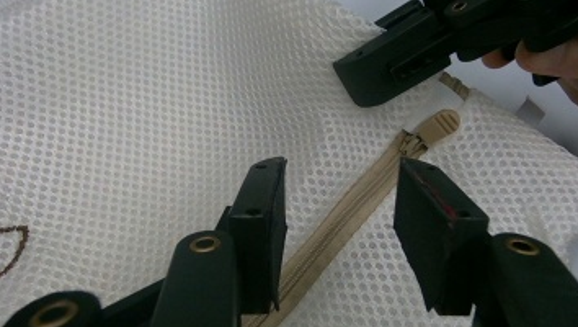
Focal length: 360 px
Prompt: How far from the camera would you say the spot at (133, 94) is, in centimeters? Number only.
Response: 18.2

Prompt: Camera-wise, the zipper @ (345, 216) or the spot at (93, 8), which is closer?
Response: zipper @ (345, 216)

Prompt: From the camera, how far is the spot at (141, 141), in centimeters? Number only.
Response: 17.2

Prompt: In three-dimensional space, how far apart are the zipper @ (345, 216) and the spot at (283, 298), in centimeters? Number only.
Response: 4.3

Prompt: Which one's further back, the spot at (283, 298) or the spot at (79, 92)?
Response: spot at (79, 92)

